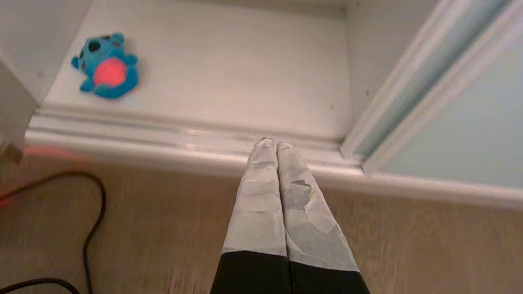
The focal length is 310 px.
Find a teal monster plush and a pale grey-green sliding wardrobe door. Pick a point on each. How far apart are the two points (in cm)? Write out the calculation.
Teal monster plush: pixel (107, 66), depth ≈ 69.7 cm
Pale grey-green sliding wardrobe door: pixel (495, 114), depth ≈ 48.9 cm
Offset in the image plane ≈ 74.0 cm
Depth offset = 69.7 - 48.9 = 20.8 cm
Straight-line distance = √(offset in the image plane² + depth offset²) = √(74.0² + 20.8²) = 76.9 cm
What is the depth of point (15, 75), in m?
0.642
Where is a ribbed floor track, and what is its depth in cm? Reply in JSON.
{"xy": [178, 142], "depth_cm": 71.6}
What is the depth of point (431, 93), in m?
0.472
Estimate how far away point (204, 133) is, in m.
0.730
